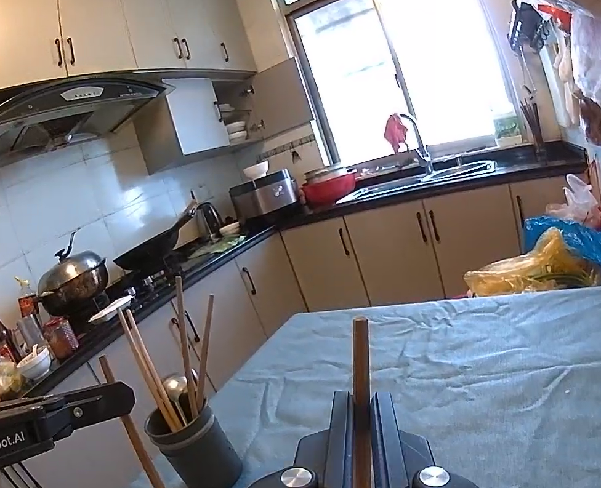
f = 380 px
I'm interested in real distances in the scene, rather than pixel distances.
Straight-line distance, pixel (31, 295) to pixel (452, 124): 2.1 meters.
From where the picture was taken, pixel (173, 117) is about 1.7 meters away.
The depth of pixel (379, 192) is 1.7 meters.
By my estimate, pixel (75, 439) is 0.8 meters from the camera.
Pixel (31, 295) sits 1.1 meters from the camera.
